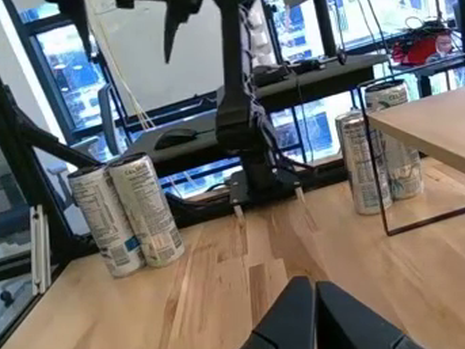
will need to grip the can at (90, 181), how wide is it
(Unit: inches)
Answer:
It's about 2.0 inches across.
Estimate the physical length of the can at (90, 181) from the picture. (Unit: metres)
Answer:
I'd put the can at (90, 181) at 0.159 metres.
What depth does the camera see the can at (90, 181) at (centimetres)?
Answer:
The can at (90, 181) sits about 58.1 centimetres away.
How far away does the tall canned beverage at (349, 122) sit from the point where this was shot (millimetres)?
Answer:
Maybe 564 millimetres.
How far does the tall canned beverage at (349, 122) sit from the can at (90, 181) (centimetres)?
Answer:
Straight line: 34.8 centimetres.
